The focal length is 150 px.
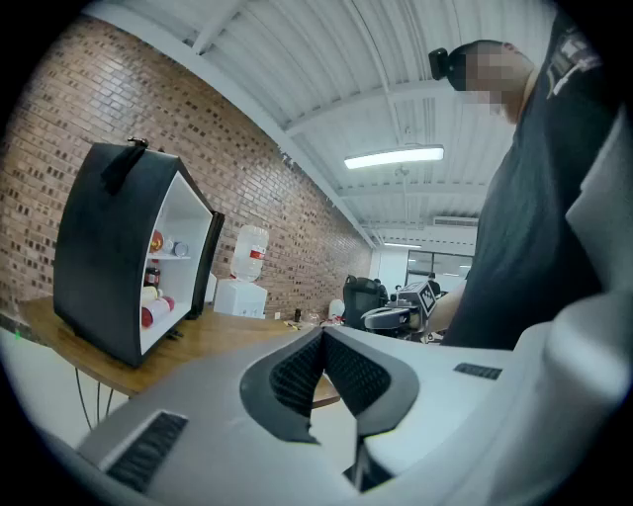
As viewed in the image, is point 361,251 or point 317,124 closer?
point 317,124

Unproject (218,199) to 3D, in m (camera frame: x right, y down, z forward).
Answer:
(-0.923, -0.477, 1.176)

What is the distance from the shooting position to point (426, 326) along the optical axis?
0.916ft

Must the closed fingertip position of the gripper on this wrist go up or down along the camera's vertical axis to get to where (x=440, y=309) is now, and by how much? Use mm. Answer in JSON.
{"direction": "down", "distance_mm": 98}

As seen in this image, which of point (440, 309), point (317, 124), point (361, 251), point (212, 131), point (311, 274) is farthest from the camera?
point (361, 251)

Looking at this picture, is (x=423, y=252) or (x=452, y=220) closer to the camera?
(x=452, y=220)

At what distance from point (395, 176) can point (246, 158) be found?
7.605ft

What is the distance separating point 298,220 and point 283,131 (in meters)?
1.249

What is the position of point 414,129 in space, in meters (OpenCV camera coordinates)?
(1.169, -1.482, 1.331)

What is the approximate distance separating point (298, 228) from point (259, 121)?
4.844ft

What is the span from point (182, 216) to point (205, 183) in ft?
2.596

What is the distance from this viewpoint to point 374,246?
17.512 feet

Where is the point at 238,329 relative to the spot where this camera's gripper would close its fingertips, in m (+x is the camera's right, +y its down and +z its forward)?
(-0.384, 0.317, 0.496)

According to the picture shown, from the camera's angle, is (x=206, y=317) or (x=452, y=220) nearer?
(x=206, y=317)

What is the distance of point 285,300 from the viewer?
205.2 cm

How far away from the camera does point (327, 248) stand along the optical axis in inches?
114.06

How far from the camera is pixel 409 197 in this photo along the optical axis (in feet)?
8.953

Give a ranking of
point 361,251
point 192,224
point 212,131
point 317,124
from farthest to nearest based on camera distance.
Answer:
1. point 361,251
2. point 317,124
3. point 212,131
4. point 192,224

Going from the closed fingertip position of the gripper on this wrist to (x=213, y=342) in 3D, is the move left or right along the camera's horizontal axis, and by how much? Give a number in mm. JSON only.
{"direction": "left", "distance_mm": 400}

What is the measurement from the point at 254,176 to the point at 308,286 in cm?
181.7

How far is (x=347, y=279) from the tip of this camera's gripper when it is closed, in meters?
2.455

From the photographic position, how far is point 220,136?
1049 mm

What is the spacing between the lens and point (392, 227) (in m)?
3.961

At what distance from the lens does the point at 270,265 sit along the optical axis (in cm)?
178.4

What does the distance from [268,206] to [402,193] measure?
228.2 centimetres

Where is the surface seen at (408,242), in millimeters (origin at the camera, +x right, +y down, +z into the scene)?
(3259, -308, 4930)

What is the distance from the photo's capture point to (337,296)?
139.28 inches
